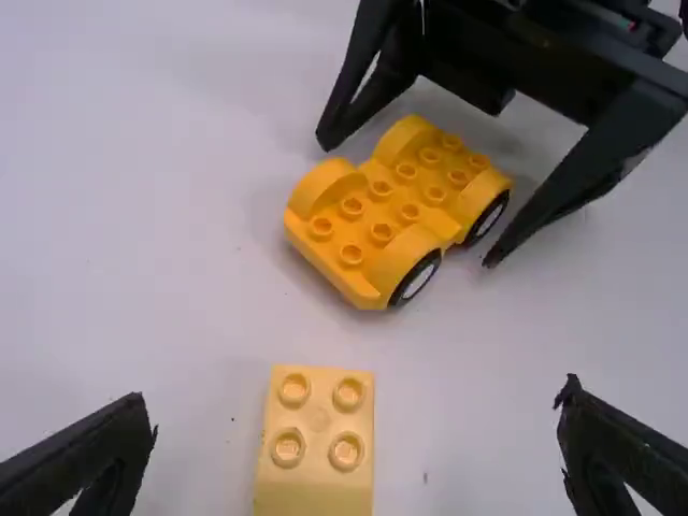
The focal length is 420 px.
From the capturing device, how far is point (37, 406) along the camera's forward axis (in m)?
0.13

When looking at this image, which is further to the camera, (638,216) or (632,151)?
(638,216)

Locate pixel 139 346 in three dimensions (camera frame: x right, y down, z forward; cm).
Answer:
(-7.5, 3.0, 14.6)

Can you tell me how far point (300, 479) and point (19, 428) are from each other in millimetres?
90

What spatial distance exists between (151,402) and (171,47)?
0.21 m

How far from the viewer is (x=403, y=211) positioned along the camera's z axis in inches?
6.63

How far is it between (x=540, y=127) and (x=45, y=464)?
269mm

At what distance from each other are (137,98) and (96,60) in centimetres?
4.4

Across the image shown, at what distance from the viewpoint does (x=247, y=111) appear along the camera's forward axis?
225mm

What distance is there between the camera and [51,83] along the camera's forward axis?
0.22 metres

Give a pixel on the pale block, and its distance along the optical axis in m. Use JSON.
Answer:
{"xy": [316, 441], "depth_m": 0.116}

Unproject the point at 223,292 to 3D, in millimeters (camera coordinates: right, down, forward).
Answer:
(-50, 12, 162)

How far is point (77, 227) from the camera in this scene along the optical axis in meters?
0.17

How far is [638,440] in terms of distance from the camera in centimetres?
7.0

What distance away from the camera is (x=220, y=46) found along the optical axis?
25.7 cm

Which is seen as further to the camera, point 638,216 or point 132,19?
point 132,19

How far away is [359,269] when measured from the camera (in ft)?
0.49

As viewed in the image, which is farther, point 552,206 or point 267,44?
point 267,44
